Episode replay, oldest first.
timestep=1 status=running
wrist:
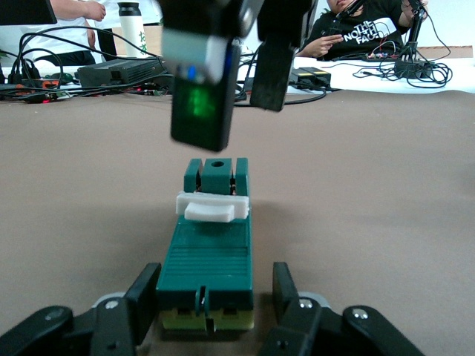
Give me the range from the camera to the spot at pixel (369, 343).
3.6 inches, roughly.
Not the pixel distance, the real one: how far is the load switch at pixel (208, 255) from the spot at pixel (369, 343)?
Roughly 3.1 inches in a straight line.
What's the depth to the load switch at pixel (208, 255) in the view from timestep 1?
5.6 inches.
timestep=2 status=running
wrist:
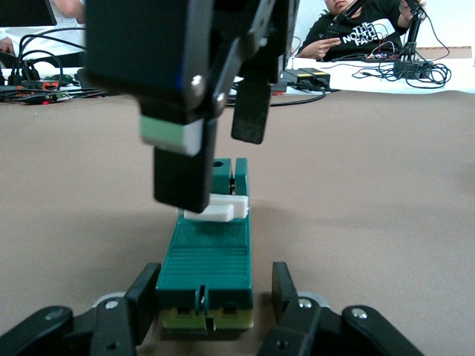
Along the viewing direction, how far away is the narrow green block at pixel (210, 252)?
Maybe 5.7 inches.
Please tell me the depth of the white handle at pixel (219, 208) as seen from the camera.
That's 5.8 inches.
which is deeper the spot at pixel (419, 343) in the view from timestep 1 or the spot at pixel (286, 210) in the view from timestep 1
It's the spot at pixel (286, 210) in the view from timestep 1.
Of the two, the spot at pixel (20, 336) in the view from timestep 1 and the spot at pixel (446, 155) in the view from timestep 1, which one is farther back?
The spot at pixel (446, 155) in the view from timestep 1 is the farther one.
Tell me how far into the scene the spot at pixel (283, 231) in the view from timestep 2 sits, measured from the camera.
It's roughly 8.1 inches from the lens.
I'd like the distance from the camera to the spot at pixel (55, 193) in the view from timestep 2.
The camera is 10.3 inches from the spot at pixel (55, 193) in the view from timestep 2.
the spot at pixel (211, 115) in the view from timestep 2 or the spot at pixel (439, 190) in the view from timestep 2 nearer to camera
The spot at pixel (211, 115) in the view from timestep 2 is nearer the lens.
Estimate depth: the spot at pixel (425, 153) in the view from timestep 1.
Its depth is about 12.4 inches.
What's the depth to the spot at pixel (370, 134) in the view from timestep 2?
About 14.8 inches.
